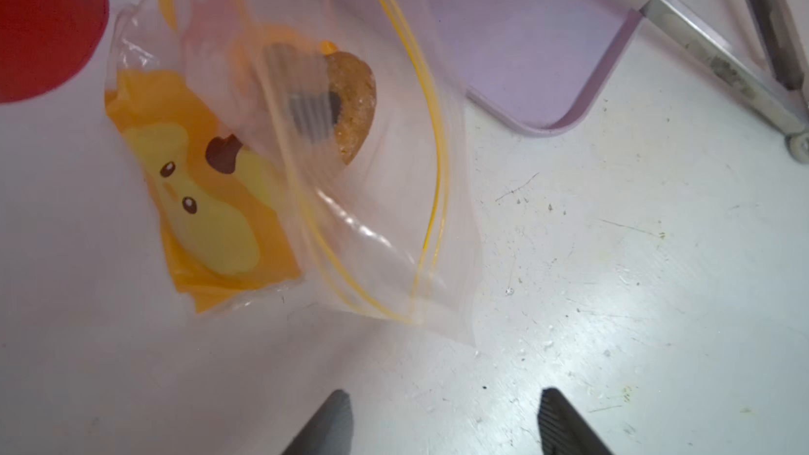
(1) How far in front of the tool tip does the lilac tray at pixel (532,38) sit along the gripper's pointing direction, ignoring sideways offset? A rough figure will do.
Solution: 8 in from the fingertips.
(2) What is the two-direction offset between the gripper axis and the lilac tray at pixel (532,38)? A rough figure will do.
Solution: Adjust 2 in right and 4 in up.
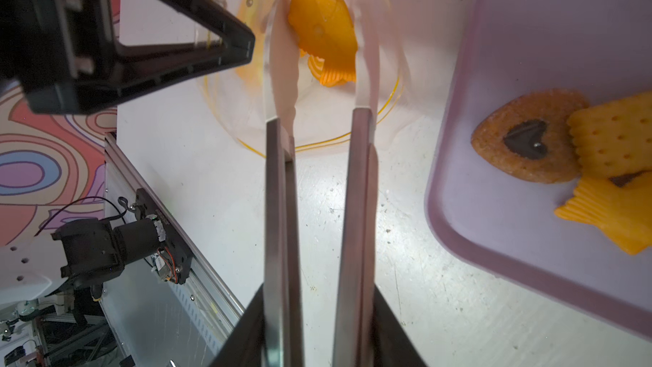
(3) How far in front of the tool tip does the heart-centred round at pixel (527,140) sit along the gripper's pointing direction, ignoring sideways offset? A rough figure will do.
Solution: 3 in from the fingertips.
(4) What is the two-direction offset between the gripper axis and the heart-centred round at pixel (527,140)? A rough figure will do.
Solution: Adjust 5 in right and 1 in up.
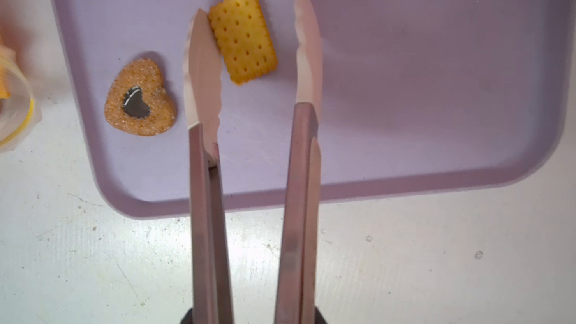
(5) How far in front of the tool tip does the tray at pixel (440,80) sit along the gripper's pointing direction, ignoring sideways offset? A rough figure will do.
Solution: 5 in from the fingertips.
(6) What is the two-direction offset between the gripper axis and the heart cookie at pixel (141,103)? A rough figure will do.
Solution: Adjust 3 in left and 2 in up.
